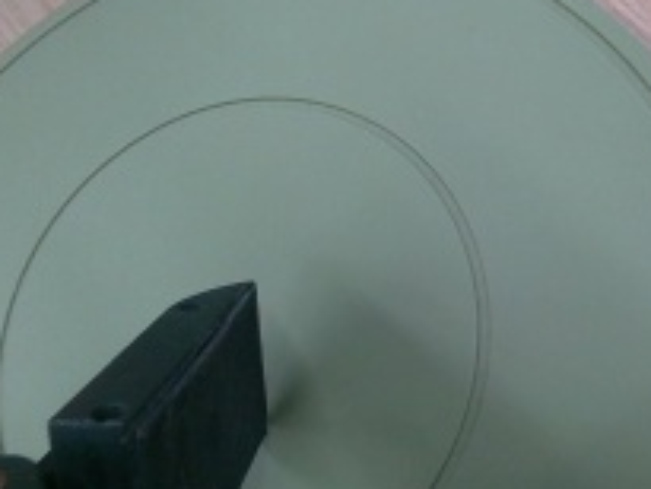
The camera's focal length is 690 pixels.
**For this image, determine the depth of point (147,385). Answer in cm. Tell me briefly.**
6.9 cm from the camera.

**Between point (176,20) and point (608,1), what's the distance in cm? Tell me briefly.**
About 7.8 cm.

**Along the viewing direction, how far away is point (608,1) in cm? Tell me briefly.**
Maybe 12.5 cm.

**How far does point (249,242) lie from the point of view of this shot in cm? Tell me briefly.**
10.3 cm or so.

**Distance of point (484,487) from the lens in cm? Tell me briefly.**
About 8.2 cm from the camera.

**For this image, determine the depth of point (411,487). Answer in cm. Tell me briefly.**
Point (411,487) sits about 8.5 cm away.

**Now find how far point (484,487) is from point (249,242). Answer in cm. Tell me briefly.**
Best guess: 4.8 cm.

